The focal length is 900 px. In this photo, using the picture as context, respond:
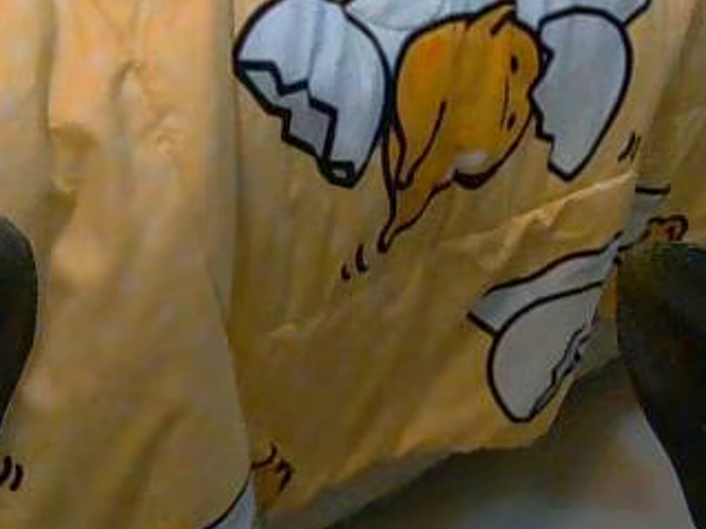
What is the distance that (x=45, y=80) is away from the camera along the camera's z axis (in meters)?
0.423

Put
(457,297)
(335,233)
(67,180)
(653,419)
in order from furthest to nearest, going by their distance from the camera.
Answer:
(457,297), (335,233), (67,180), (653,419)

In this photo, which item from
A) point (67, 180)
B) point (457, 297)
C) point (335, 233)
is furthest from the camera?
point (457, 297)

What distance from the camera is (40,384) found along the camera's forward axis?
16.99 inches

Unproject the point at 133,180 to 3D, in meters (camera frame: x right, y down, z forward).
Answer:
(-0.107, -0.041, 0.431)

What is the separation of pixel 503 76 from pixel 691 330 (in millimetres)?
522

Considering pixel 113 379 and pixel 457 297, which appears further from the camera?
pixel 457 297

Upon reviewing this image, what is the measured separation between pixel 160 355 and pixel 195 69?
0.148 metres

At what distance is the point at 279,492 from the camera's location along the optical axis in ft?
2.251

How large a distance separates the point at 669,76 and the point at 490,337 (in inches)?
9.12

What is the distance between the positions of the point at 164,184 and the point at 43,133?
0.064m

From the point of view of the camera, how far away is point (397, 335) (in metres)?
0.651

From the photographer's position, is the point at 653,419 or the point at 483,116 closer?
the point at 653,419

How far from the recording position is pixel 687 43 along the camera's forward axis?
2.233 feet

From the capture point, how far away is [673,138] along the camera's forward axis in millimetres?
756

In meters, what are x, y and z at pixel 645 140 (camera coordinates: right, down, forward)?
(0.223, -0.096, 0.712)

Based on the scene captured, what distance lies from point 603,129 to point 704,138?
19.3 cm

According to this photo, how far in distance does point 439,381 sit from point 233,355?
0.749 feet

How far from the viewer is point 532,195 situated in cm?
64.9

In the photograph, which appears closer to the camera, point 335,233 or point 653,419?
point 653,419

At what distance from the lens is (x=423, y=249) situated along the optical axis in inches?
24.31

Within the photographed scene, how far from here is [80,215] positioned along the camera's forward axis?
16.59 inches

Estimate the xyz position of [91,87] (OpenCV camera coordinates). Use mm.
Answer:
(-129, -87, 429)
